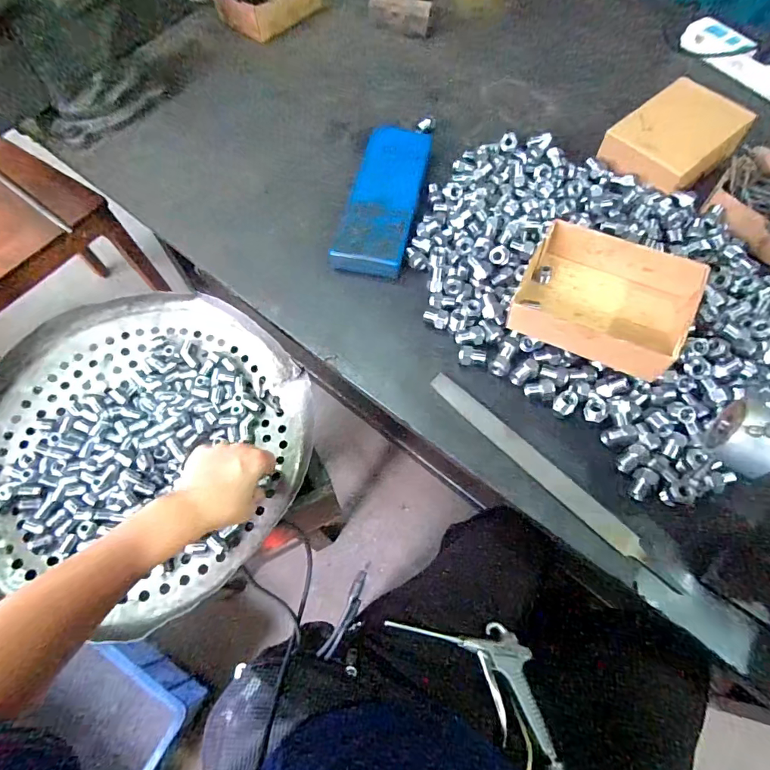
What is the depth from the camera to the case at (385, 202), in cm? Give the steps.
Edge pixels: (402, 128), (360, 274)
Real size across the line of sight ≈ 20.2 cm
Apparent size = sqrt((402 - 360)^2 + (274 - 128)^2) = 152 px
Focal length ≈ 450 px
Distance = focal length * real size / apparent size = 450 * 20.2 / 152 = 59.8 cm
